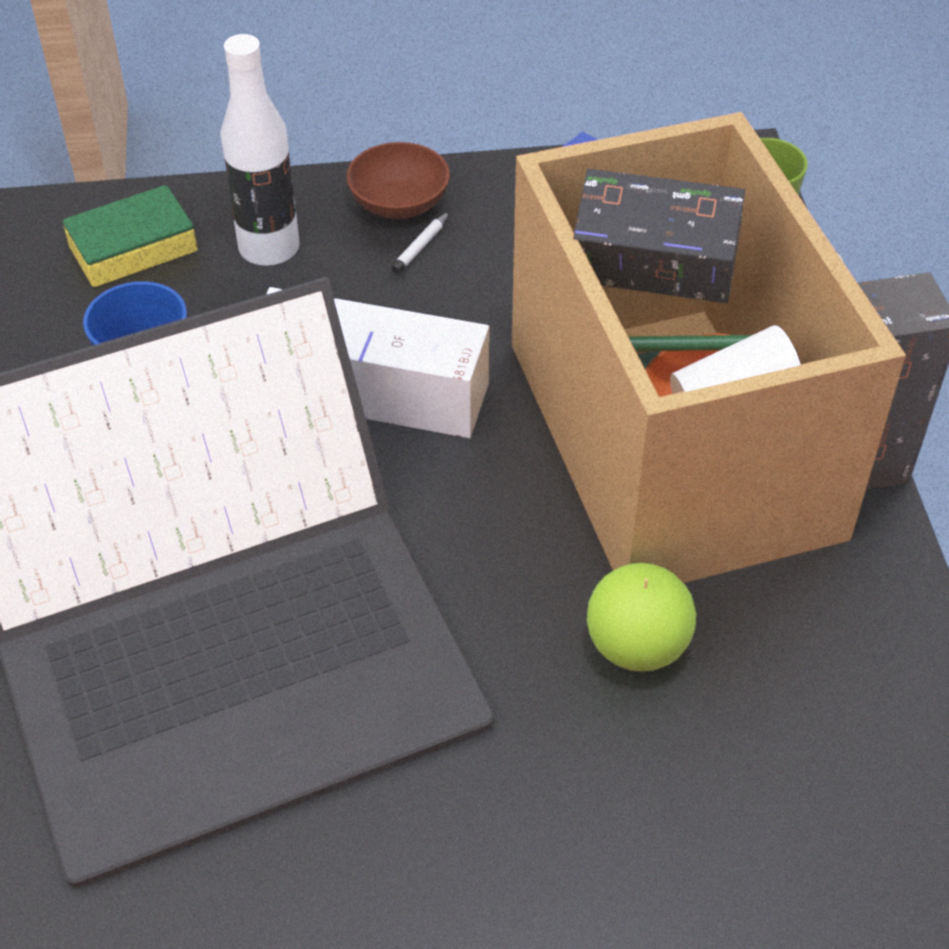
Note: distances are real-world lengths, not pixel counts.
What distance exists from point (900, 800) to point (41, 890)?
2.043 ft

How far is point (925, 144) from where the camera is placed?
9.247ft

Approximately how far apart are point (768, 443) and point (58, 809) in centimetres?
58.5

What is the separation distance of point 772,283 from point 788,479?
0.189 metres

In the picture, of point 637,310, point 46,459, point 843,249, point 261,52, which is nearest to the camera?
point 46,459

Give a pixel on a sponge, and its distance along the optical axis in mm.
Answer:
[130, 235], 1498 mm

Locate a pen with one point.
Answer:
(418, 244)

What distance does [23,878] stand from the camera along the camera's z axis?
1.109m

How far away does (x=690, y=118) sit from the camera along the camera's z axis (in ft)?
9.415

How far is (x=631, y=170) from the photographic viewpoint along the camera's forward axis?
51.66 inches

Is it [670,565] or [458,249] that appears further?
[458,249]

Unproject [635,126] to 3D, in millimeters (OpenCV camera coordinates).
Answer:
(294, -636, 2854)

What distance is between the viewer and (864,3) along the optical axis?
10.190ft

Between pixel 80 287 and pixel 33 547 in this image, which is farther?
pixel 80 287

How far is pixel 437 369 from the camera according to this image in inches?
52.21

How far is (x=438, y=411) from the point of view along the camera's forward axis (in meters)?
1.358

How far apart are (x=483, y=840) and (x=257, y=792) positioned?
0.552ft

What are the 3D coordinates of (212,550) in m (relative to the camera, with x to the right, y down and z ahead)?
(-0.212, 0.062, 1.263)

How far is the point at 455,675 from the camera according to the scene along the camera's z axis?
1.204 metres
